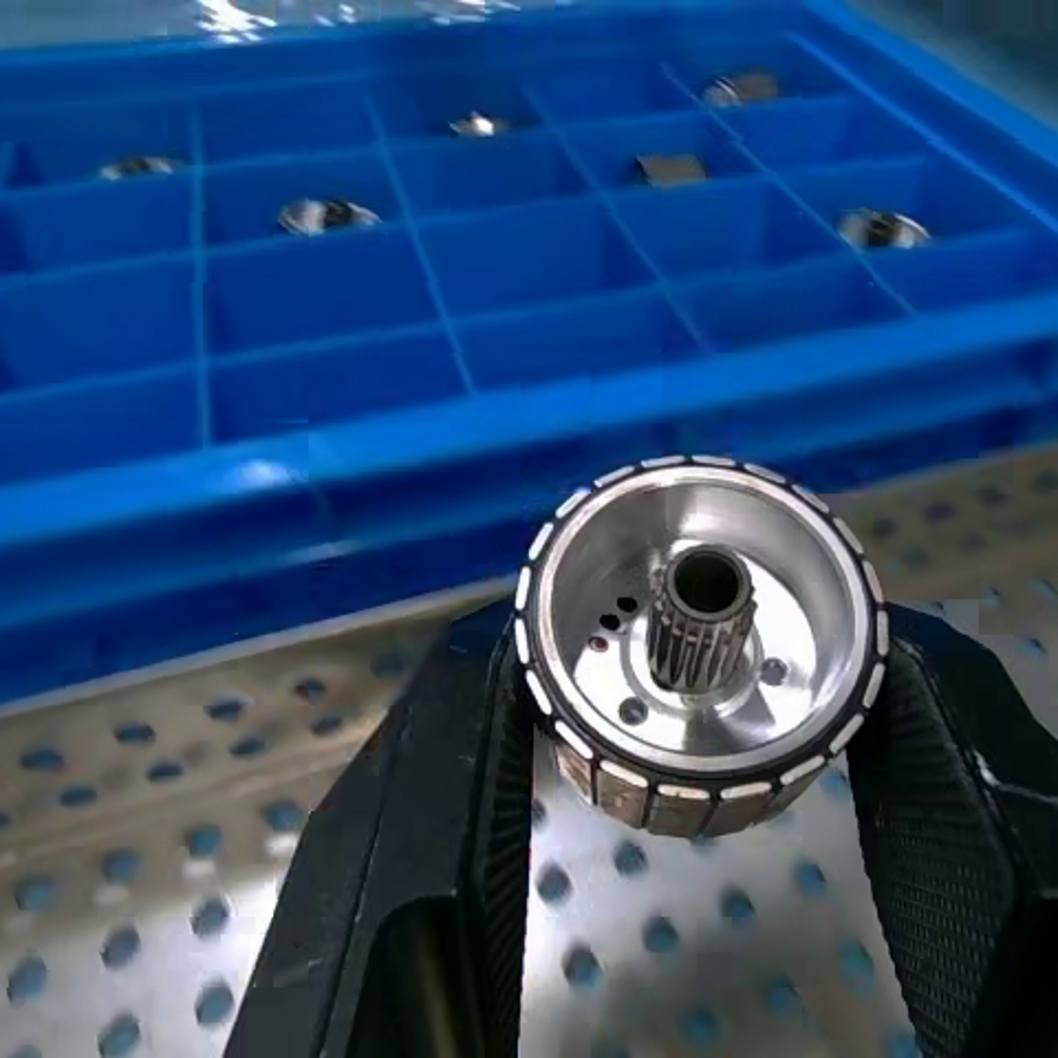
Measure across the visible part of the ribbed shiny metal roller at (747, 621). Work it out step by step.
True span ≈ 3.3 cm
Edge pixels: (537, 707), (872, 571)
Span in the image = √((872 − 537)² + (707 − 571)²) = 362 px
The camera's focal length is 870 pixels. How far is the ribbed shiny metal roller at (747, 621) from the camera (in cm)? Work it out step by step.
Distance from the camera = focal length × true span ÷ span in the image = 870 × 3.3 ÷ 362 = 7.9 cm
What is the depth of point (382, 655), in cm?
15.7
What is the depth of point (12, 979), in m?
0.140
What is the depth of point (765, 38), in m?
0.335
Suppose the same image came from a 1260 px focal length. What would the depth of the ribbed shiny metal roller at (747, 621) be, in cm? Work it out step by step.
Distance from the camera = focal length × true span ÷ span in the image = 1260 × 3.3 ÷ 362 = 11.5 cm
